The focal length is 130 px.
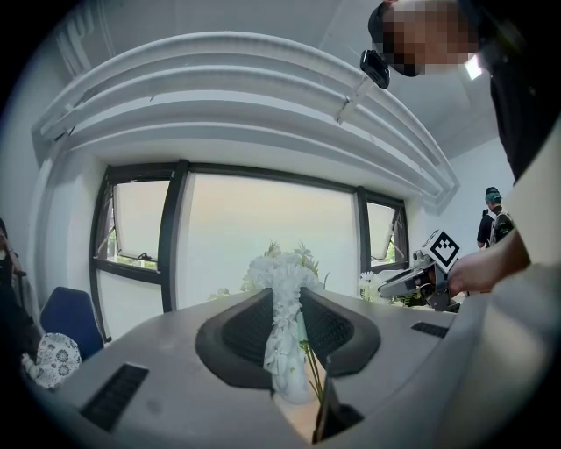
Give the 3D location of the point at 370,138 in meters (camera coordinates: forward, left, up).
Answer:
(0.829, -0.711, 0.691)

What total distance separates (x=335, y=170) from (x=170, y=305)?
1.576 meters

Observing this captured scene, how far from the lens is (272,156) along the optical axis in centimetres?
84.5

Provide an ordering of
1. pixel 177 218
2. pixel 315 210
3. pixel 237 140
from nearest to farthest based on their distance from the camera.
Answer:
pixel 237 140 < pixel 177 218 < pixel 315 210

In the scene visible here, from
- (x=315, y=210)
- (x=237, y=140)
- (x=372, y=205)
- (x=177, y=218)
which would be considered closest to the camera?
(x=237, y=140)

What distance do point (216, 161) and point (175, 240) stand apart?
65.1cm

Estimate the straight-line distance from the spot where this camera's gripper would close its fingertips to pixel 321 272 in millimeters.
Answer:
1080

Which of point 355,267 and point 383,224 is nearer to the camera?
point 355,267

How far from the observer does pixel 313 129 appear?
79.8 cm

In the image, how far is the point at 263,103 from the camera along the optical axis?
61.2 cm

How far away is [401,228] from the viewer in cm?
138.8

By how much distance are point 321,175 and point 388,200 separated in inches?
38.37

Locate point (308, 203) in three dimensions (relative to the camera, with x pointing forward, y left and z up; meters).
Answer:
(1.129, -0.241, 0.179)

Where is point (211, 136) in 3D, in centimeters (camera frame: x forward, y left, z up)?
(64.7, 41.3, 52.4)

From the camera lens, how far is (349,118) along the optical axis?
2.190ft

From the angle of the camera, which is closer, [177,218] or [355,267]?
[177,218]

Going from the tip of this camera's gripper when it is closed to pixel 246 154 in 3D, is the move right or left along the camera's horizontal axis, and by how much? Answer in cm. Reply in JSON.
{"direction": "left", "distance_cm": 24.2}

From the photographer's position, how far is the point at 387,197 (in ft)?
4.326

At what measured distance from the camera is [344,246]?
1164 mm

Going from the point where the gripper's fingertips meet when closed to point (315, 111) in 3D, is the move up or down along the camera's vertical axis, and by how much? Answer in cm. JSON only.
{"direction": "up", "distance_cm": 75.8}

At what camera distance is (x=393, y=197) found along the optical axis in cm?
135.8

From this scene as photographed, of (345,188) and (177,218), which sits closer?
(177,218)

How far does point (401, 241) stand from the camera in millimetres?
1364

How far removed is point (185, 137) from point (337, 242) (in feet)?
4.567

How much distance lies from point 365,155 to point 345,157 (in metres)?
0.262

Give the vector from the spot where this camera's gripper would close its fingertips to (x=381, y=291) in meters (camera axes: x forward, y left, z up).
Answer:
(0.105, -0.197, -0.084)

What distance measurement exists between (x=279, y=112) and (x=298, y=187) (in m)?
0.601
